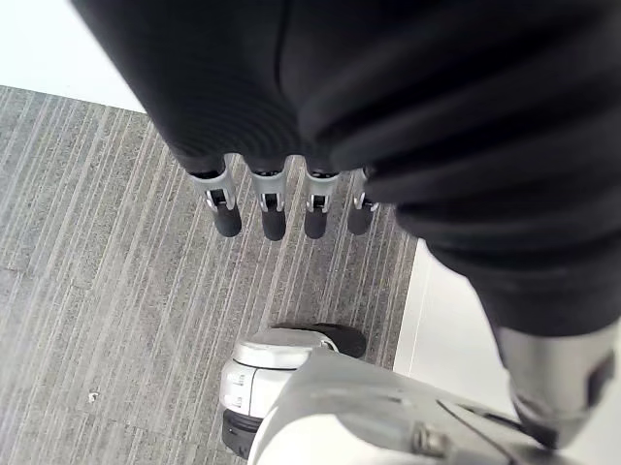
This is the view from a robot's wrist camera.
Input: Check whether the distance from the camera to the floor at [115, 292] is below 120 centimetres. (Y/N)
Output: Y.
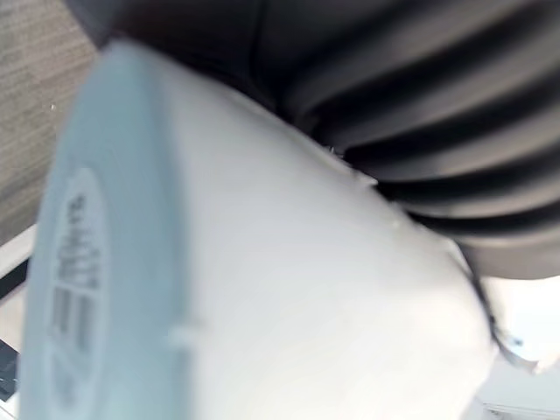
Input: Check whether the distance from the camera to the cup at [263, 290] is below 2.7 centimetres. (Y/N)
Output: N.
